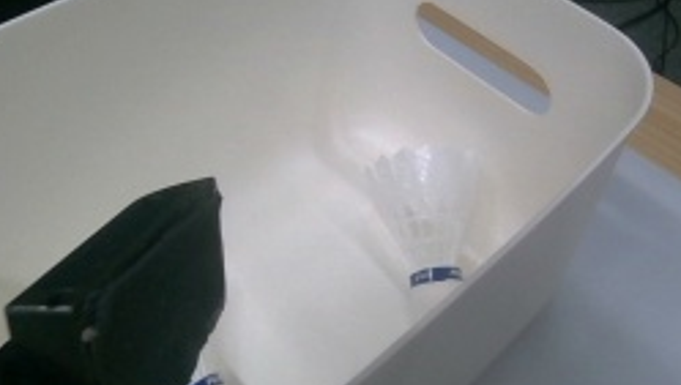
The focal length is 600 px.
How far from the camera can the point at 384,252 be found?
32.6 cm

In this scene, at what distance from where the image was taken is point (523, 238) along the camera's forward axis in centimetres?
15.7

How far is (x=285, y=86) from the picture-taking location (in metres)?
0.334

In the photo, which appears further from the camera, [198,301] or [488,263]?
[488,263]

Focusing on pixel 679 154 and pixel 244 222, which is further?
pixel 679 154

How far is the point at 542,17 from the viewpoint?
22.7cm

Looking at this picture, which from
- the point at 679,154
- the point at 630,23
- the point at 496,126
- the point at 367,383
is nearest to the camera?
the point at 367,383

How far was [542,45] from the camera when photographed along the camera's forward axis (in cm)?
23.4

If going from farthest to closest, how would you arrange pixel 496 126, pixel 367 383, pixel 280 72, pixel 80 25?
pixel 280 72, pixel 496 126, pixel 80 25, pixel 367 383

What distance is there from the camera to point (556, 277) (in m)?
0.258

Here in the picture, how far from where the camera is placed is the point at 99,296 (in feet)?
0.209

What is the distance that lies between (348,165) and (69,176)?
15.0 centimetres

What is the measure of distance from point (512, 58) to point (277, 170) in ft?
0.680

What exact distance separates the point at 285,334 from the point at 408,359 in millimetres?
158

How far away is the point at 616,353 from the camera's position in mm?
279

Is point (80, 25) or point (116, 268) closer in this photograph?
point (116, 268)

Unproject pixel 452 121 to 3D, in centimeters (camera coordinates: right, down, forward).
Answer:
(6.0, -3.8, 31.0)

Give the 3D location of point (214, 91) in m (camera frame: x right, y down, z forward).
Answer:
(-0.062, -0.051, 0.306)

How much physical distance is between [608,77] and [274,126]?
19.3cm

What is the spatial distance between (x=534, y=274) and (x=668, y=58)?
1.343 metres

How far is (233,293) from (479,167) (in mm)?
145

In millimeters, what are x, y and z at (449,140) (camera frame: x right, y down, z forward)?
(60, -28, 319)

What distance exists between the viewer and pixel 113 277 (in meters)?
0.066
